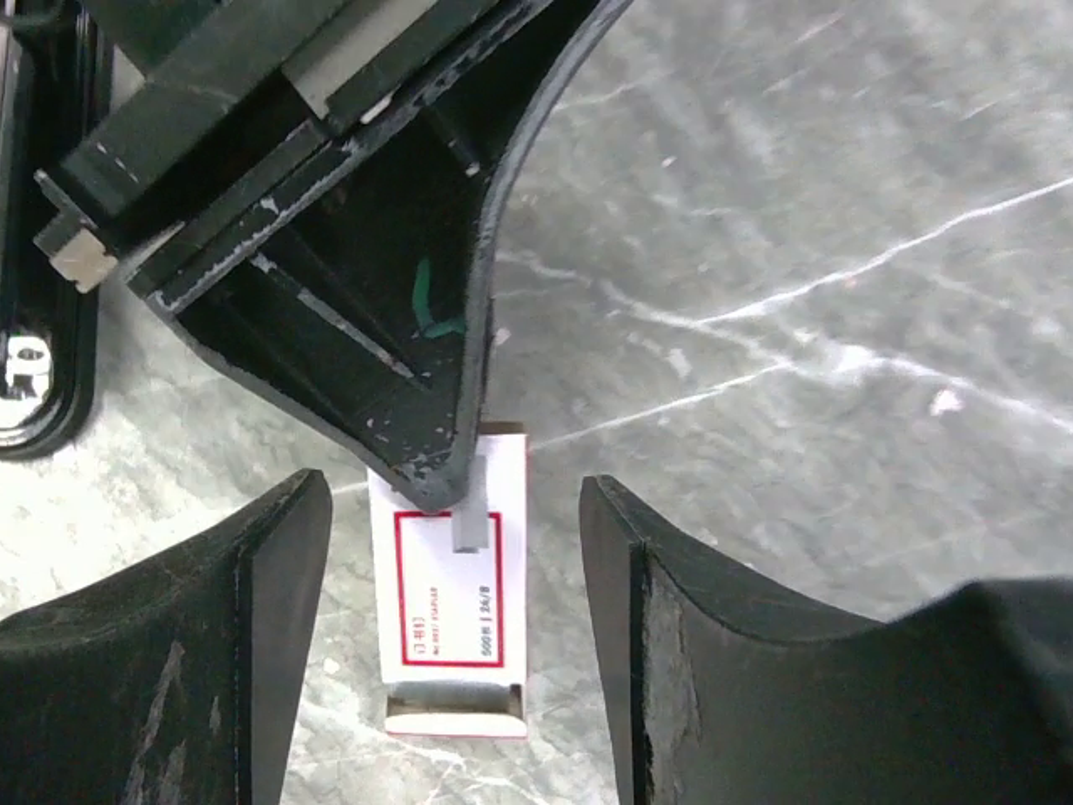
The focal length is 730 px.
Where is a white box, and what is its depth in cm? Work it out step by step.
Position in the image: (451, 596)
Edges: (376, 581), (525, 581)
Apparent size = 525 - 376 = 149 px
Actual size: about 3.8 cm
Distance from the camera = focal length * actual size / apparent size = 730 * 3.8 / 149 = 18.6 cm
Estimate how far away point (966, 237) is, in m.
0.230
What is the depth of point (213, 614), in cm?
8.7
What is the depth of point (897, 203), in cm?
22.9
